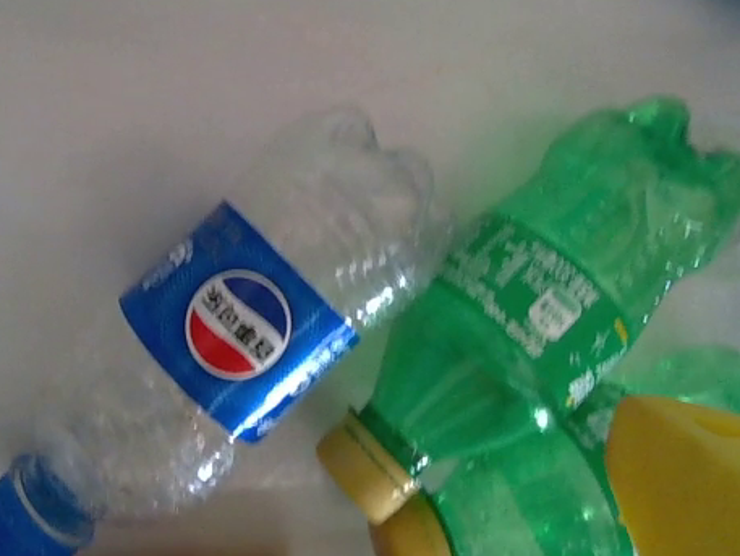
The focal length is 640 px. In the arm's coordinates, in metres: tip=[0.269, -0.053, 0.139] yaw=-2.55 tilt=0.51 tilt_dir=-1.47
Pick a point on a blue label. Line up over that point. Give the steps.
Blue label: pixel (246, 325)
Where the gripper would land: (216, 333)
Gap right in the image ≈ 0.007 m
Gap up in the image ≈ 0.002 m
Image right, in the arm's axes = (cos(yaw), sin(yaw)) = (cos(-2.55), sin(-2.55)) = (-0.830, -0.558)
Image up, in the arm's axes = (-sin(yaw), cos(yaw)) = (0.558, -0.830)
Move = gap right * image right + gap up * image up = 0.007 * (-0.830, -0.558) + 0.002 * (0.558, -0.830) = (-0.005, -0.006) m
New position = tip + move = (0.269, -0.053) + (-0.005, -0.006) = (0.264, -0.059) m
Length of the move = sqrt((-0.005)^2 + (-0.006)^2) = 0.008 m
Lined up before moving (within 0.02 m)? 0.008 < 0.02, so yes
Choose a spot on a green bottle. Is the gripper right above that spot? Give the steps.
Green bottle: pixel (552, 294)
Where the gripper would land: (216, 333)
Gap right in the image ≈ 0.096 m
Gap up in the image ≈ 0.005 m
Image right, in the arm's axes = (cos(yaw), sin(yaw)) = (cos(-2.55), sin(-2.55)) = (-0.830, -0.558)
Image up, in the arm's axes = (-sin(yaw), cos(yaw)) = (0.558, -0.830)
Move = gap right * image right + gap up * image up = 0.096 * (-0.830, -0.558) + 0.005 * (0.558, -0.830) = (-0.077, -0.058) m
New position = tip + move = (0.269, -0.053) + (-0.077, -0.058) = (0.192, -0.111) m
Length of the move = sqrt((-0.077)^2 + (-0.058)^2) = 0.096 m
Lined up (within 0.02 m)? 0.096 >= 0.02, so no
